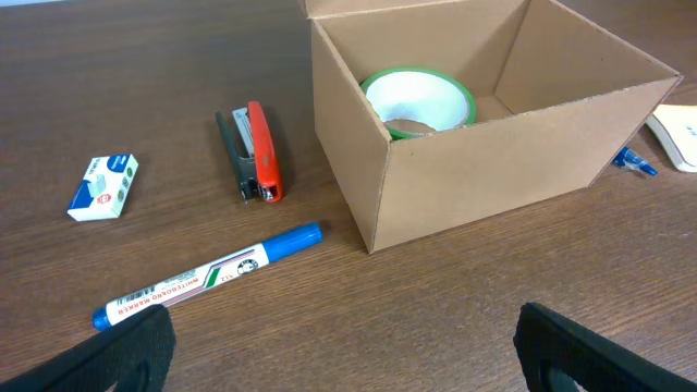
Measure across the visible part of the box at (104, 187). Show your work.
True span ≈ 3.4 cm
Edge pixels: (82, 178), (125, 197)
Span in the image = √((125 - 82)² + (197 - 178)²) = 47 px
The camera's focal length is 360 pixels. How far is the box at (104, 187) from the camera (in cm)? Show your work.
Distance = focal length · true span / span in the image = 360 · 3.4 / 47 = 26.0 cm
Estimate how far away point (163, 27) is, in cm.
42.9
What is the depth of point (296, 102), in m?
0.343
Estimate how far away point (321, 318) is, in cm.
21.3
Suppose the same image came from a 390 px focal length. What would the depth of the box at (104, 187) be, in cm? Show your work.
Distance = focal length · true span / span in the image = 390 · 3.4 / 47 = 28.2 cm
